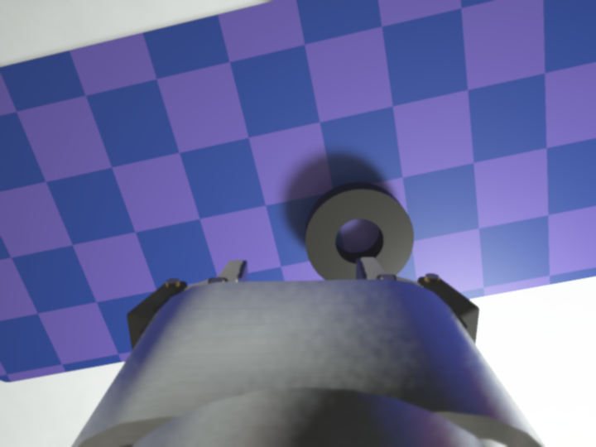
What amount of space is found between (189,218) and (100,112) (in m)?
0.088

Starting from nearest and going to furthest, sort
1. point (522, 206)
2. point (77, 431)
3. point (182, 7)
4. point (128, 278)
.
point (182, 7)
point (522, 206)
point (128, 278)
point (77, 431)

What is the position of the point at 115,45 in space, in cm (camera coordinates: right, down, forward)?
(-11.1, -10.8, 26.3)

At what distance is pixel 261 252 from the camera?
1.009ft

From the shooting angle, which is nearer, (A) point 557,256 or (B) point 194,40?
(B) point 194,40

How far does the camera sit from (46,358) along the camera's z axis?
339 mm

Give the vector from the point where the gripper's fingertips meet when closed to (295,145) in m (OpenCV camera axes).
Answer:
(-0.003, -0.073, 0.110)

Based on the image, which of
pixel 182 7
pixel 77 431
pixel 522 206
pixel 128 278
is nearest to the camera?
pixel 182 7

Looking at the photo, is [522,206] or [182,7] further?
[522,206]

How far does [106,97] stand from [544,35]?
0.891 ft

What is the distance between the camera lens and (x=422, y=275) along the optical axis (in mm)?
313

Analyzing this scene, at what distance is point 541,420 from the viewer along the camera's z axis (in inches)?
14.04

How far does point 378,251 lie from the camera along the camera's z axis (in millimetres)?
290

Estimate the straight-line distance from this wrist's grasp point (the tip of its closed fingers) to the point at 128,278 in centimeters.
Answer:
19.2

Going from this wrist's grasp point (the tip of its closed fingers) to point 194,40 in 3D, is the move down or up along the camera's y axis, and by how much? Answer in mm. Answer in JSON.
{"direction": "up", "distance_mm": 132}

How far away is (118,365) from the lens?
1.121 feet

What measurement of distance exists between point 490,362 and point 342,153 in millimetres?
204

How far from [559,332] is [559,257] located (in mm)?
64

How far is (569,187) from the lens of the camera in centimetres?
29.0

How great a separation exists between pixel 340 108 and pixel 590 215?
0.618 feet

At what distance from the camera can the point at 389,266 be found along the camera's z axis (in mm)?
289

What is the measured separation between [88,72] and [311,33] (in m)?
0.140

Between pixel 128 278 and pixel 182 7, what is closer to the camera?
pixel 182 7

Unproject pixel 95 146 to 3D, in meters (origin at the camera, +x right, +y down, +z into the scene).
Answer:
(-0.133, -0.050, 0.283)

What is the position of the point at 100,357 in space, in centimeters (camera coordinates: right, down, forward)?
(-15.5, 10.5, 33.8)

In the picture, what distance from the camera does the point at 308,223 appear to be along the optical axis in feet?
0.932

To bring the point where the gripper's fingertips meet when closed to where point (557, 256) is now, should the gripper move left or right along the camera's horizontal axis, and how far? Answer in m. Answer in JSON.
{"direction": "right", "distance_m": 0.183}
